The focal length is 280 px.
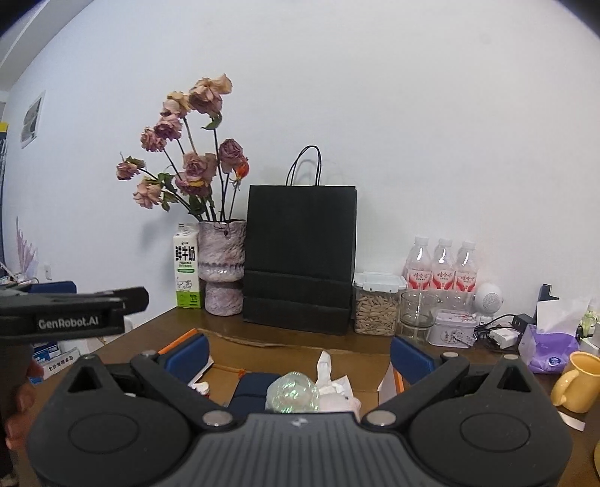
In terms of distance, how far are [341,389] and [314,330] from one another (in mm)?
298

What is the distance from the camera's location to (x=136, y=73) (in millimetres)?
750

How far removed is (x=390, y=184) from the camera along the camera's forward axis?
639mm

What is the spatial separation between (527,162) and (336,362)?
707mm

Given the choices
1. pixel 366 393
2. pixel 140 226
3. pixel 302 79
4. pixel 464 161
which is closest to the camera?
pixel 366 393

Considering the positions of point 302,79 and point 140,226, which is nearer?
point 302,79

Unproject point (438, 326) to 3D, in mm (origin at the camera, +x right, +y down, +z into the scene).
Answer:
(300, 121, 548)

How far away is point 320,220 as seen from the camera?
0.591 metres

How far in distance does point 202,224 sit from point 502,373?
0.675 metres

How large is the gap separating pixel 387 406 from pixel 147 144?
72.0 cm

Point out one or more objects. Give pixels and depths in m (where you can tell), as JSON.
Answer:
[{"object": "tin", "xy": [452, 329], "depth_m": 0.539}, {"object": "yellow mug", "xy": [577, 382]}, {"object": "tissue pack", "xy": [547, 348]}, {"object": "clear iridescent ball", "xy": [292, 393]}, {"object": "dark blue case", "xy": [255, 388], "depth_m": 0.364}]

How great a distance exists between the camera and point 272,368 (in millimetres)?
431

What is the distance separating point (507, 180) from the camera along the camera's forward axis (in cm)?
55.0

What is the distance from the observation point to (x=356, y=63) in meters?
0.588

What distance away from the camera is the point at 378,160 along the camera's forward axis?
2.079 feet

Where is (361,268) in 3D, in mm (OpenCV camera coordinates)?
(154, -5, 699)

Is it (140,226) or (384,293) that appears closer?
(384,293)

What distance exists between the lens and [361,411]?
355 millimetres
